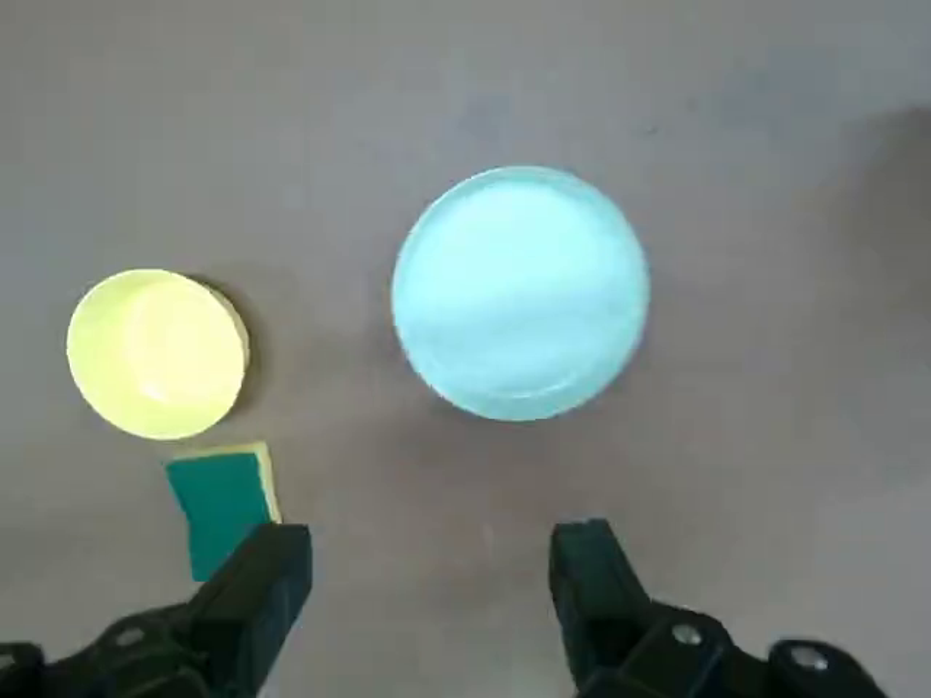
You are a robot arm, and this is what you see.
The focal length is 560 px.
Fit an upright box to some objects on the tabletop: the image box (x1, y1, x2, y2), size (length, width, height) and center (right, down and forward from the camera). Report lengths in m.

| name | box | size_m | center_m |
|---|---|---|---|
| yellow cup | [67, 269, 249, 441] | [0.116, 0.113, 0.036] | [-0.220, 0.002, 0.408] |
| light blue plate | [391, 166, 649, 420] | [0.181, 0.180, 0.016] | [0.041, -0.038, 0.418] |

